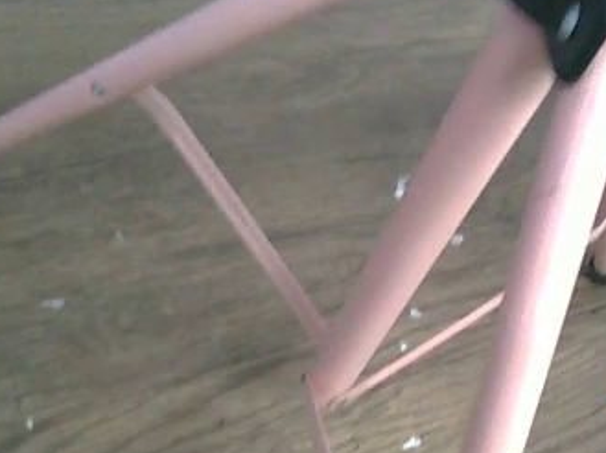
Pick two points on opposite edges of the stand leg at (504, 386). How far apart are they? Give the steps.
Physical span ≈ 1.2 cm
Endpoints: (482, 380), (539, 397)
Span in the image = √((539 - 482)² + (397 - 380)²) = 59 px
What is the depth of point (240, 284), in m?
0.372
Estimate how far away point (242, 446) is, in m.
0.328
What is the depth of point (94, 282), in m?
0.348
